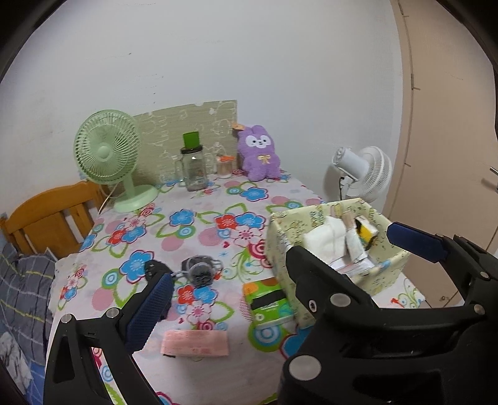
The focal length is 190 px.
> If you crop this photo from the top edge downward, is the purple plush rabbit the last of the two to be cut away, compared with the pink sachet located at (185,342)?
no
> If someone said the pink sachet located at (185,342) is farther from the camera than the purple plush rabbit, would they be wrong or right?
wrong
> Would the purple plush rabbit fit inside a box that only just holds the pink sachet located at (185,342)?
no
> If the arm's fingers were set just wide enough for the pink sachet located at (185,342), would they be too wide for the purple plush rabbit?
no
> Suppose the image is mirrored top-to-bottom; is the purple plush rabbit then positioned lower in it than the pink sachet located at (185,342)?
yes
